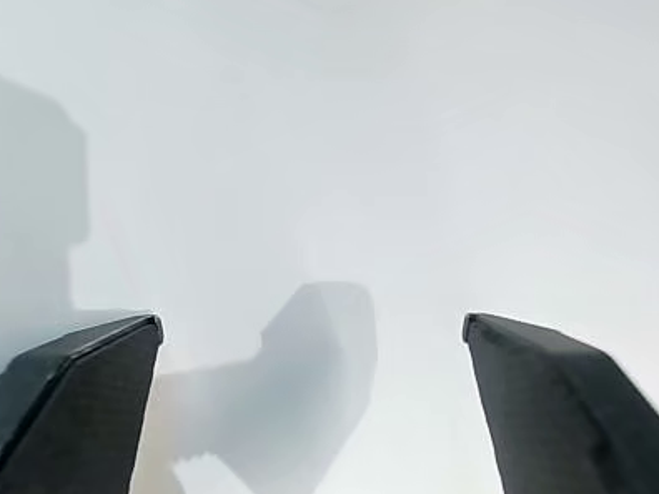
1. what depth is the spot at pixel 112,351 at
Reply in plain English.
I'd say 0.079 m.
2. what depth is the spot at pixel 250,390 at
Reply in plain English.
Around 0.113 m.
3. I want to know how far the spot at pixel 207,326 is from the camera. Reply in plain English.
About 0.112 m.
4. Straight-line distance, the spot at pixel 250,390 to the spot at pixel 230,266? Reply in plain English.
Best guess: 0.029 m.
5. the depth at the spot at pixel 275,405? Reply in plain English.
Roughly 0.115 m.
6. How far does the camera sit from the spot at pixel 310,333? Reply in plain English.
I'd say 0.124 m.
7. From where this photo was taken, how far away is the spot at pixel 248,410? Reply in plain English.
About 0.111 m.
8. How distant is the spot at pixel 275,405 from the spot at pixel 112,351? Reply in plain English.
They're about 0.047 m apart.
